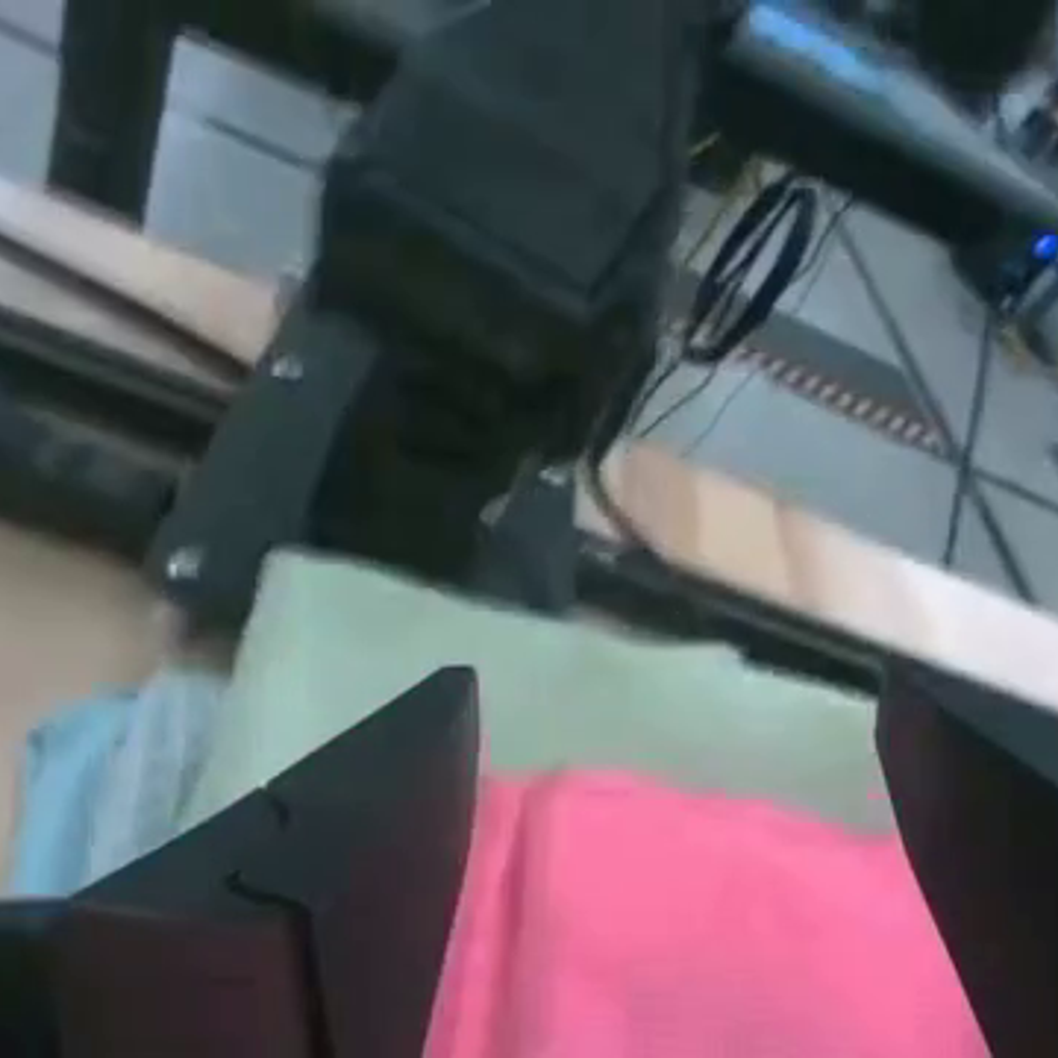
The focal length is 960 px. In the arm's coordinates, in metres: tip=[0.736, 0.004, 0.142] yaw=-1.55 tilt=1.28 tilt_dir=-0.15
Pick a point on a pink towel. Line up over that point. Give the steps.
Pink towel: pixel (674, 915)
Going straight down, the gripper lands: below the picture
Gap right in the picture ≈ 0.044 m
Gap up in the picture ≈ 0.018 m
Picture right, in the arm's axes = (cos(yaw), sin(yaw)) = (cos(-1.55), sin(-1.55)) = (0.021, -1.000)
Picture up, in the arm's axes = (-sin(yaw), cos(yaw)) = (1.000, 0.021)
Move = gap right × picture right + gap up × picture up = 0.044 × (0.021, -1.000) + 0.018 × (1.000, 0.021) = (0.019, -0.044) m
Target = tip + move = (0.736, 0.004) + (0.019, -0.044) = (0.755, -0.040) m
Distance to move = √(0.019² + (-0.044)²) = 0.048 m
Already lined up (within 0.02 m)? 0.048 ≥ 0.02, so no
